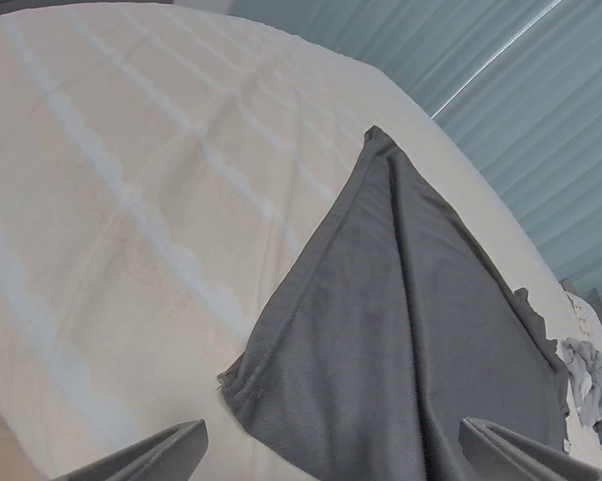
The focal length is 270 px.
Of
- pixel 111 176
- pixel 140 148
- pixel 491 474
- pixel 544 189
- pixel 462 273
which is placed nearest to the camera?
pixel 491 474

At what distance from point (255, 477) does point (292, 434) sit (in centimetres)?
2.6

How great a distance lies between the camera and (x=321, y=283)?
17.0 cm

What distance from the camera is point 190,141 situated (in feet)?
0.64

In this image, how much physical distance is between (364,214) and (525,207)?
1.58 metres

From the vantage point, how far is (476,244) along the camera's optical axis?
1.210 feet

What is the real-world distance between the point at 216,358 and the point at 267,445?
47mm

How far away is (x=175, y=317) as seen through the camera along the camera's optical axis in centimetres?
11.8

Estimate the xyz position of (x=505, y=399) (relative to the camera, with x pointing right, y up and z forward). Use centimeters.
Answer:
(21.8, -16.2, 20.3)

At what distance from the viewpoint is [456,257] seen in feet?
1.04

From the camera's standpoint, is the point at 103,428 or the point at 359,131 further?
the point at 359,131

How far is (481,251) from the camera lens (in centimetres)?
36.8

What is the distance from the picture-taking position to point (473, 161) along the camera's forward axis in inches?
52.71

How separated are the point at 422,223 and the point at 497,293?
0.18m

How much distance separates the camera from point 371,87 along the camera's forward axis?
704 millimetres

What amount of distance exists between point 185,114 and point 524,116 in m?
1.62

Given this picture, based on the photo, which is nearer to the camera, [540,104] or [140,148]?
[140,148]

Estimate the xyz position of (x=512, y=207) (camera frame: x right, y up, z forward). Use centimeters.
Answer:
(120.2, 24.2, 129.5)

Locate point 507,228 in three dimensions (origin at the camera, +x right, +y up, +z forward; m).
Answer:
(0.645, 0.066, 0.713)

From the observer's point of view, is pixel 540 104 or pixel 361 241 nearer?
pixel 361 241

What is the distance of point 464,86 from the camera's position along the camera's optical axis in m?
1.21

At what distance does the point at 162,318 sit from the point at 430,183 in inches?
18.00

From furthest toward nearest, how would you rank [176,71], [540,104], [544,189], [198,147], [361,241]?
[544,189]
[540,104]
[176,71]
[361,241]
[198,147]
